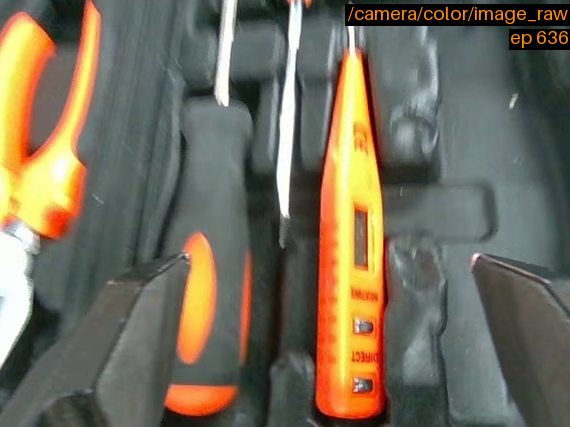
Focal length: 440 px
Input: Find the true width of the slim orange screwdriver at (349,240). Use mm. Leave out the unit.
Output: 20
